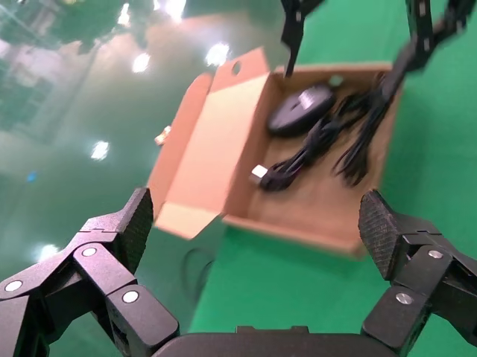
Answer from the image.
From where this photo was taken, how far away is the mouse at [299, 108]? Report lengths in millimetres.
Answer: 460 millimetres from the camera.
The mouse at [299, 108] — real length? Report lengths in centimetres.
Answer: Estimated 10.2 centimetres.
